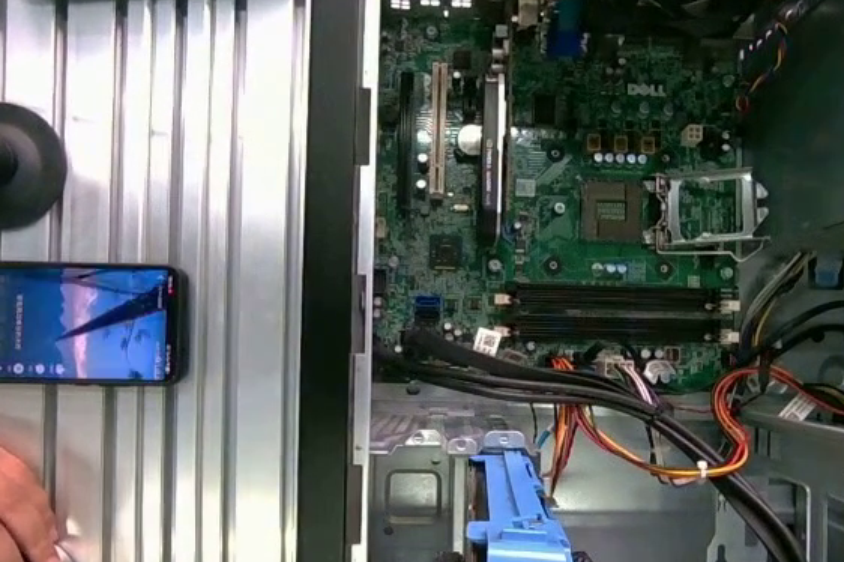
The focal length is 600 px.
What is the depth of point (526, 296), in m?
0.39
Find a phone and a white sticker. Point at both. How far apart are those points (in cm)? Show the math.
Phone: at (78, 323), depth ≈ 38.3 cm
White sticker: at (488, 338), depth ≈ 32.2 cm
Gap across the image ≈ 26.7 cm
Depth gap = 38.3 - 32.2 = 6.1 cm
Straight-line distance = √(gap across the image² + depth gap²) = √(26.7² + 6.1²) = 27.4 cm
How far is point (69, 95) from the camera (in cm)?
39.8
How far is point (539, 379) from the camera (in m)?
0.32
